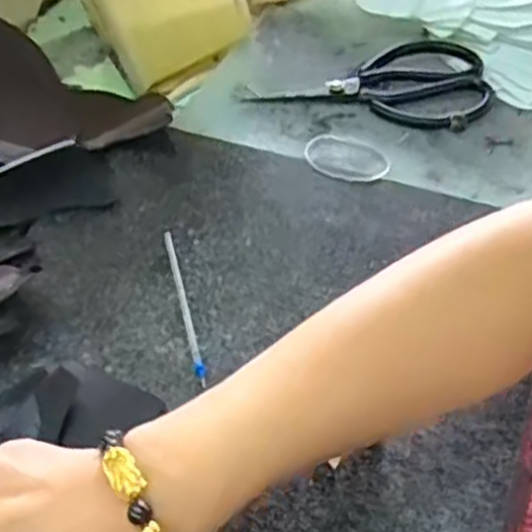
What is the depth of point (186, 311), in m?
0.45
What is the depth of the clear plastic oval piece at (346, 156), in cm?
53.7
